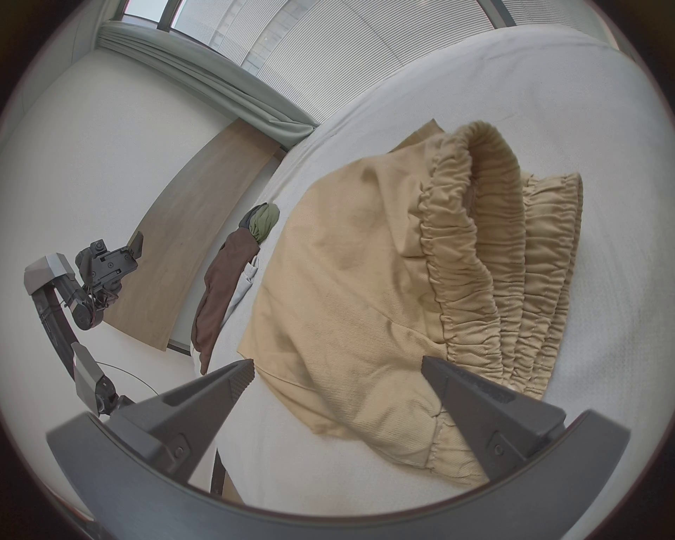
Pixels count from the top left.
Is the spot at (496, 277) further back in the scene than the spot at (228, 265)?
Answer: Nope.
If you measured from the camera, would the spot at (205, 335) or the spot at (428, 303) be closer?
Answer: spot at (428, 303)
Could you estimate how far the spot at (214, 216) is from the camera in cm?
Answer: 85.6
